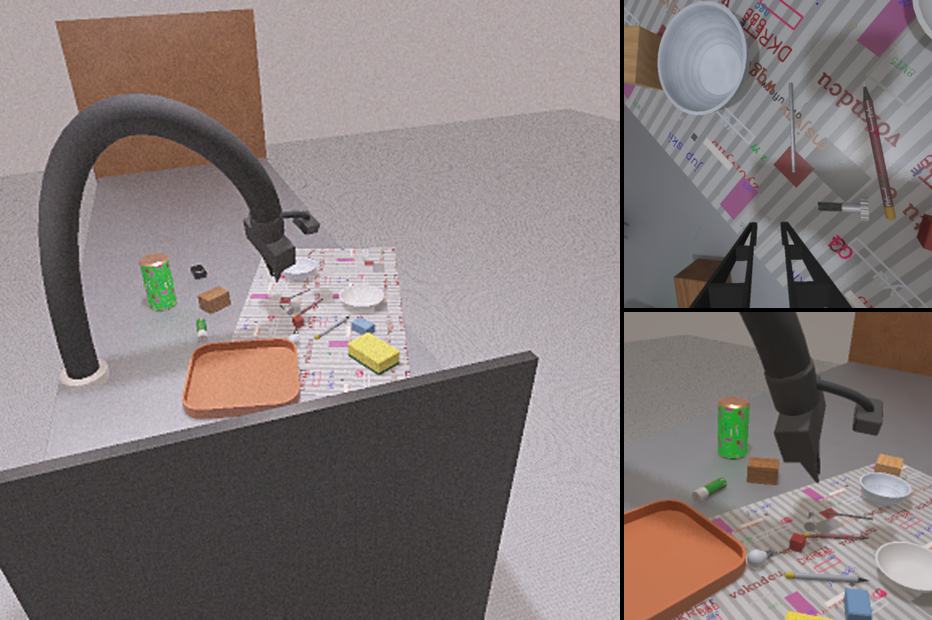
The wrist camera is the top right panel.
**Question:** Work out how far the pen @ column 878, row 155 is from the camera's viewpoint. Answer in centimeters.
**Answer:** 16.9

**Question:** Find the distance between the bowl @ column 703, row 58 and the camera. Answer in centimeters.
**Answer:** 21.9

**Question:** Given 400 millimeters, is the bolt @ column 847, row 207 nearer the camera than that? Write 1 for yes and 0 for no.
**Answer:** 1

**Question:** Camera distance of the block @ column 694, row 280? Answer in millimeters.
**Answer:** 206

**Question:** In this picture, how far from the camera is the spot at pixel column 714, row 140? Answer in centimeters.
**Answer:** 22.7

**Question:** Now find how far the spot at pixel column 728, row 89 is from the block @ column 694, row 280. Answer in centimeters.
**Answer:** 18.8

